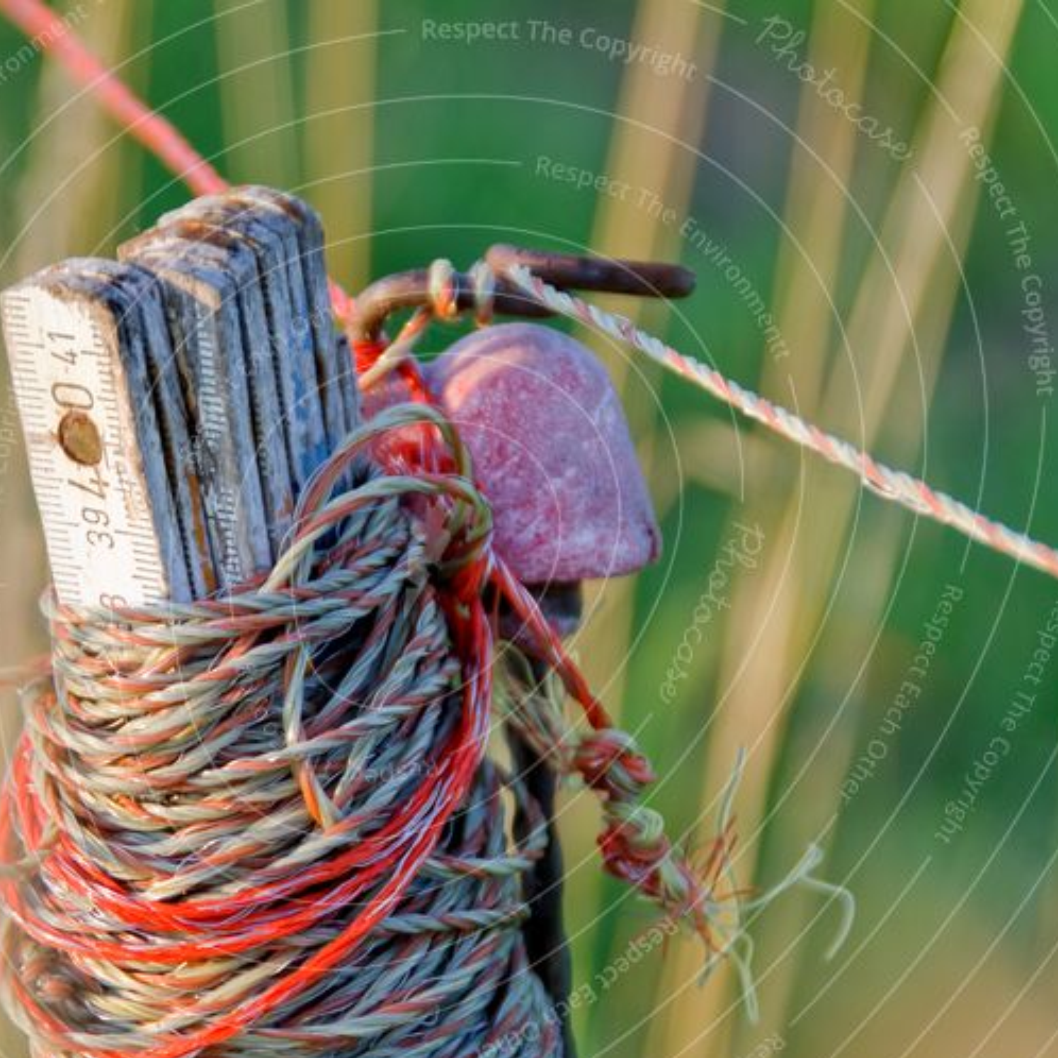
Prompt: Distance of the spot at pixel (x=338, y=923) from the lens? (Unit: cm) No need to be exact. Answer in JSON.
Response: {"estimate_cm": 33}

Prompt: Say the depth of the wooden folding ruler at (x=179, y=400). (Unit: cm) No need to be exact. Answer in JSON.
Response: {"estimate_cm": 31}

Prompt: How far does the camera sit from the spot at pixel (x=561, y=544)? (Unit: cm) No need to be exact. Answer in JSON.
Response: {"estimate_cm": 35}

